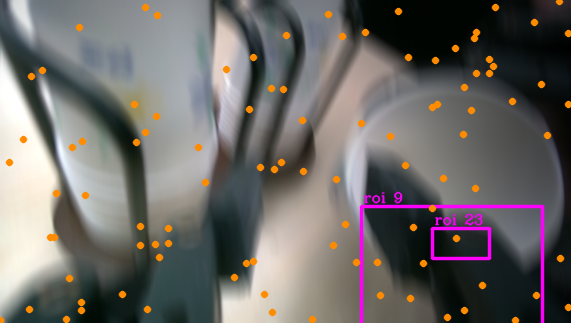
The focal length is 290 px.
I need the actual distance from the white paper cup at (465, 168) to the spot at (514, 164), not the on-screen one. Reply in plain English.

I get 2.0 centimetres.

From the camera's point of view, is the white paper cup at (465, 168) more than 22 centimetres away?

no

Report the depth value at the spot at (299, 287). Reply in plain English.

About 18.7 centimetres from the camera.

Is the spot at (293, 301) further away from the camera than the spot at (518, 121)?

yes

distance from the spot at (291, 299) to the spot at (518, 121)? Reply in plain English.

Somewhere around 14.9 centimetres.

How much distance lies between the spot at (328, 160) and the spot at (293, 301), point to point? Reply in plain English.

I'd say 13.0 centimetres.

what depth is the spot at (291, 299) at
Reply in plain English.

Roughly 18.0 centimetres.

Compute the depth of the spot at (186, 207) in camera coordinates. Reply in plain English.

Maybe 15.4 centimetres.

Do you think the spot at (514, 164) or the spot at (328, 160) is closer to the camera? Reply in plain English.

Closer: the spot at (514, 164)

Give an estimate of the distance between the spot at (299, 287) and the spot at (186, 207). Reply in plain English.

That's roughly 9.0 centimetres.

